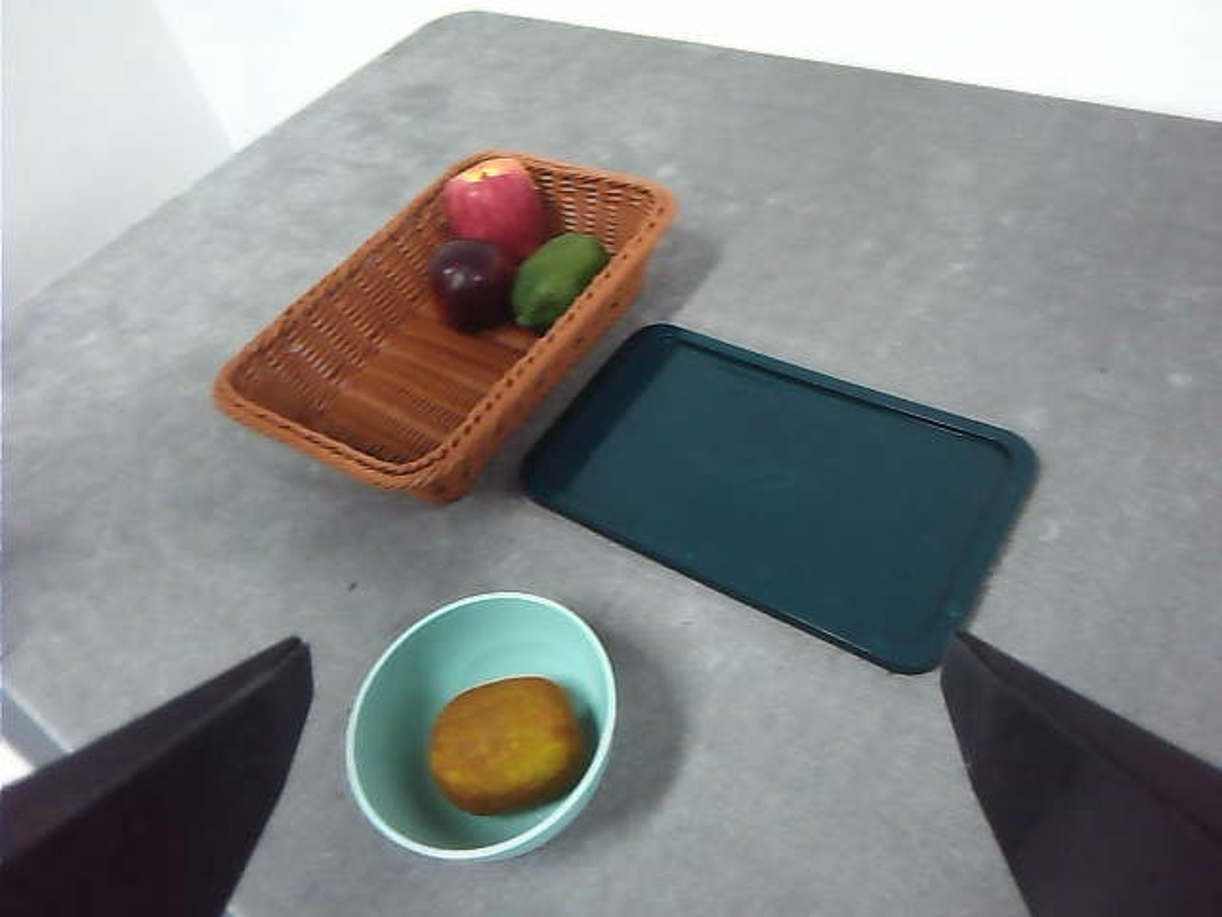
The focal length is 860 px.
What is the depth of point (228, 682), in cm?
10.6
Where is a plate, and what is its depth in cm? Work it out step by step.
Location: (783, 488)
Opposite edges: (589, 383), (990, 570)
Apparent span = √((990 - 589)² + (570 - 383)²) = 442 px
Real span ≈ 26.8 cm
Distance from the camera = focal length × real span / apparent span = 860 × 26.8 / 442 = 52.1 cm
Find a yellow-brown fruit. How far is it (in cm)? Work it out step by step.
Location: (506, 742)
Opposite edges: (430, 771), (581, 721)
Apparent span = √((581 - 430)² + (771 - 721)²) = 159 px
Real span ≈ 6.9 cm
Distance from the camera = focal length × real span / apparent span = 860 × 6.9 / 159 = 37.3 cm
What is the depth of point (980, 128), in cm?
68.6
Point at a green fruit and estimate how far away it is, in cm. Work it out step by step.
Location: (556, 281)
Opposite edges: (514, 319), (590, 236)
Apparent span = √((590 - 514)² + (319 - 236)²) = 113 px
Real span ≈ 7.6 cm
Distance from the camera = focal length × real span / apparent span = 860 × 7.6 / 113 = 57.8 cm
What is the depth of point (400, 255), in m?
0.618
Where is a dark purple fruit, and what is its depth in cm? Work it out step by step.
Location: (468, 281)
Opposite edges: (466, 333), (474, 242)
Apparent span = √((474 - 466)² + (333 - 242)²) = 91 px
Real span ≈ 6.2 cm
Distance from the camera = focal length × real span / apparent span = 860 × 6.2 / 91 = 58.6 cm
